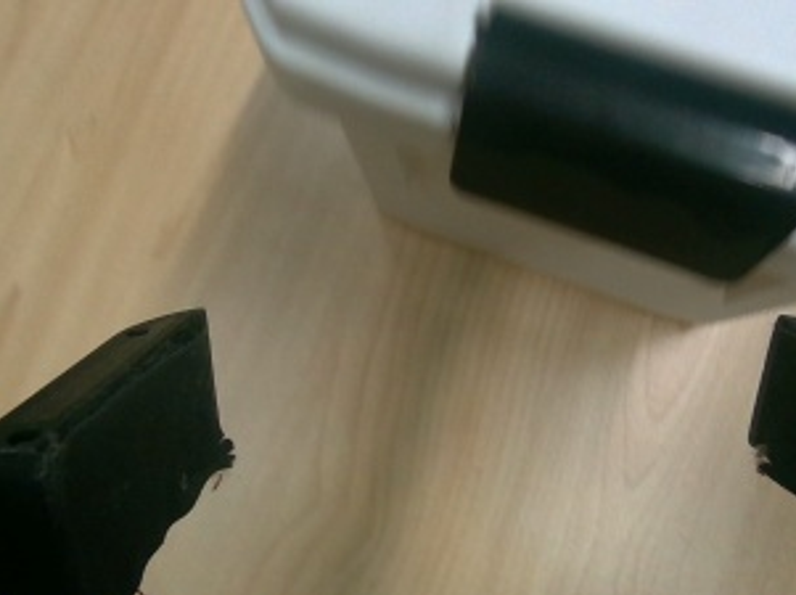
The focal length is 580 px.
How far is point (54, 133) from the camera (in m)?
0.266
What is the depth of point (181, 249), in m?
0.256
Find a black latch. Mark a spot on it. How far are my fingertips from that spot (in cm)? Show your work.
Where the fingertips would meet: pixel (480, 355), depth ≈ 11.4 cm
Black latch: pixel (667, 159), depth ≈ 10.4 cm
Ahead = object depth - fingertip depth = 10.4 - 11.4 = -1.0 cm
Right of the fingertips ≈ 3.3 cm
Down from the fingertips ≈ -3.6 cm
Straight-line distance = sqrt(ahead^2 + right^2 + down^2) = sqrt((-1.0)^2 + 3.3^2 + (-3.6)^2) = 5.0 cm
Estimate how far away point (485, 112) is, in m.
0.108
